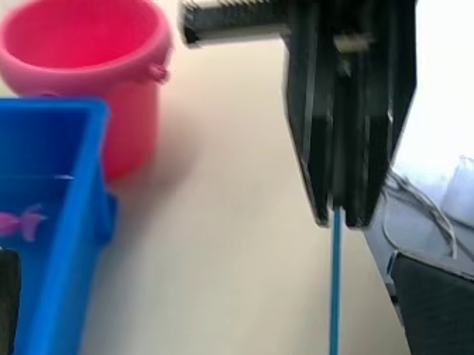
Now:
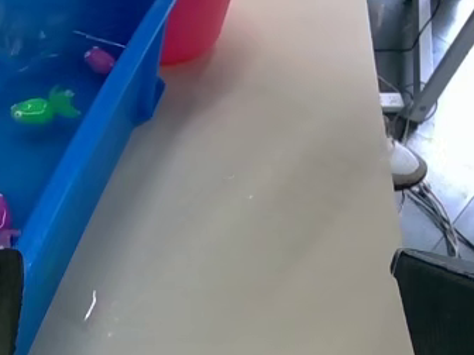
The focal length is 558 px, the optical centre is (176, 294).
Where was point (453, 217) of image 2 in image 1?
[439, 202]
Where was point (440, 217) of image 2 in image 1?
[427, 206]
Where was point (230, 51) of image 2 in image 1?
[172, 144]
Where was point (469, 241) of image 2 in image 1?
[461, 222]
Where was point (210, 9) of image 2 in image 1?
[141, 119]
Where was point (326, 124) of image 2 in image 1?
[282, 191]
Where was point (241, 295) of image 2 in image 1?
out of view
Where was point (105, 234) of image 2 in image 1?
out of view
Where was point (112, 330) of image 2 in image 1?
out of view
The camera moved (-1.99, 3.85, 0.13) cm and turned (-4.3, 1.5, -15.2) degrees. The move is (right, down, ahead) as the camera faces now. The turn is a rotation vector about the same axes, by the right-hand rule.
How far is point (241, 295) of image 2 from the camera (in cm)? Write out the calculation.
In image 1: out of view, so can't triangulate
Estimated depth ≈ 29.5 cm
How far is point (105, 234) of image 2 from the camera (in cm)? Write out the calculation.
In image 1: out of view, so can't triangulate
Estimated depth ≈ 30.2 cm
